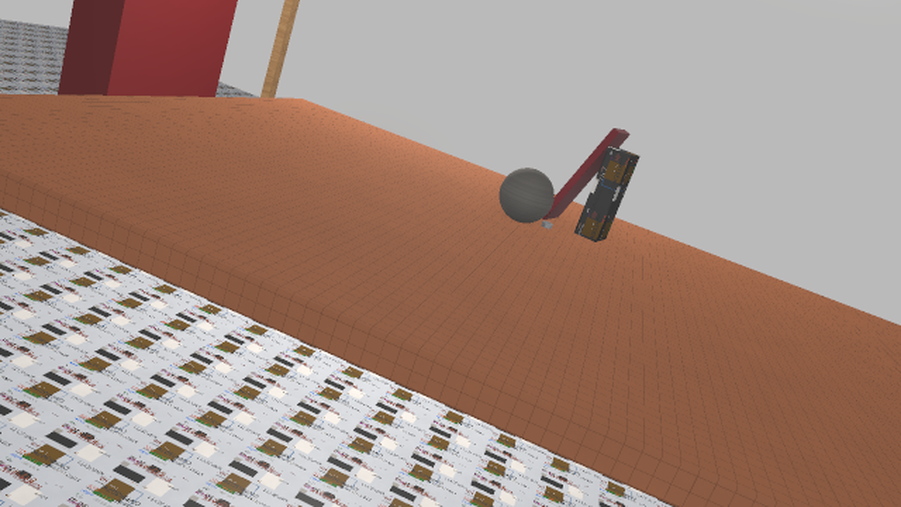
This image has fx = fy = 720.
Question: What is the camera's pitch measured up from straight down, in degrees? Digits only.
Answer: 74

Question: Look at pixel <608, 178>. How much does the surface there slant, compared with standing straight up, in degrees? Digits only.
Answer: 0

